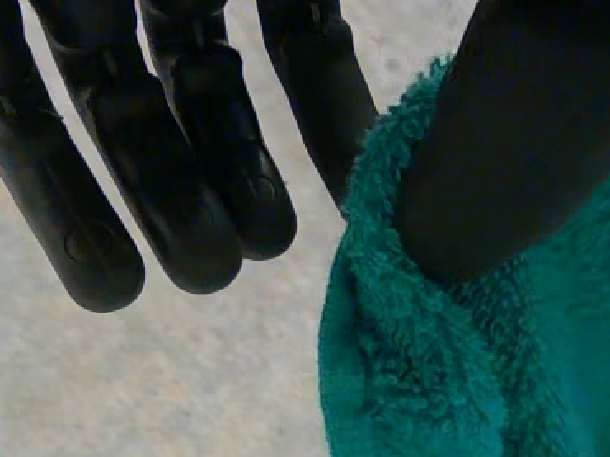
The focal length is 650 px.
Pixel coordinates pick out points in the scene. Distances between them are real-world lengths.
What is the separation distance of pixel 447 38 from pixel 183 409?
486 mm

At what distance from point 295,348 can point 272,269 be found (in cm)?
8.4

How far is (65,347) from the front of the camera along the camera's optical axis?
60.3cm

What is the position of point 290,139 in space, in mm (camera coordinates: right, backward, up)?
(-15, -682, 90)

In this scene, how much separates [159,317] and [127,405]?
9.0cm

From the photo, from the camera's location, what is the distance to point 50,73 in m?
0.636

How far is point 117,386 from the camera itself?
0.609 metres

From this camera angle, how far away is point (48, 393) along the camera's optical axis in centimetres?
59.3

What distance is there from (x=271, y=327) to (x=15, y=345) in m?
0.247

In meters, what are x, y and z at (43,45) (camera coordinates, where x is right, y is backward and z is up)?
(-0.254, -0.638, 0.177)

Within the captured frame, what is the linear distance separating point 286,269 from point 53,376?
250 mm

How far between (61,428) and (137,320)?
0.125m

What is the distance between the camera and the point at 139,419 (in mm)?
609

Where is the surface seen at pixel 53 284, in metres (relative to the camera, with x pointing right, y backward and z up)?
(-0.241, -0.608, -0.054)

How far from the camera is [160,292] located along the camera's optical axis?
0.630 meters

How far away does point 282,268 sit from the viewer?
2.171ft

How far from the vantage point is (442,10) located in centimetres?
74.2

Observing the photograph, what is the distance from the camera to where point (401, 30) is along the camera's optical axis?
2.387ft
